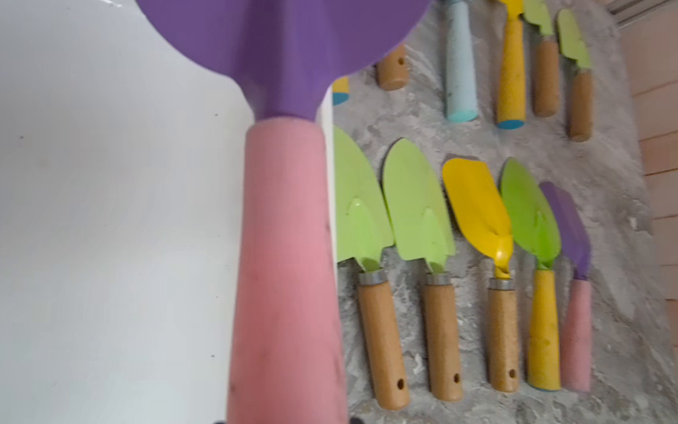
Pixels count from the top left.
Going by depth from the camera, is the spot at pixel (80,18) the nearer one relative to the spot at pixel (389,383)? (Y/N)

Y

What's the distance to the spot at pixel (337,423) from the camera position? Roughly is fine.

Somewhere near 7 cm.

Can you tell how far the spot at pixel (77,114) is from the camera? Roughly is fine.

The spot at pixel (77,114) sits about 19 cm away.

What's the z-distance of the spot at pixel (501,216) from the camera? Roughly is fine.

Close to 37 cm.

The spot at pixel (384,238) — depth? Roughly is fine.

The depth is 30 cm.

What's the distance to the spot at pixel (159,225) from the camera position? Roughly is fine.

About 21 cm.

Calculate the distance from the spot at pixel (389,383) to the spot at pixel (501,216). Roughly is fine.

18 cm or so.

